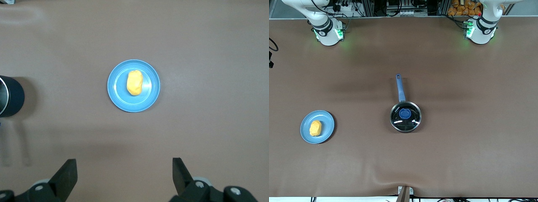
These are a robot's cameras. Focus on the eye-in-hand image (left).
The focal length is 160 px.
**So how far away from us is the plate at (151,90) in this picture?**
24.6 inches.

**please estimate depth for the pot at (10,101)**
22.6 inches.

**Please estimate how far the pot at (10,101) lies from the surface at (38,71).**
5.8 inches.

**What's the z-distance of the surface at (48,80) from the camera?**
25.2 inches.

**How much distance separates the camera from the potato at (134,83)?**
22.7 inches.

**What depth does the camera see the surface at (150,132) at?**
25.0 inches.

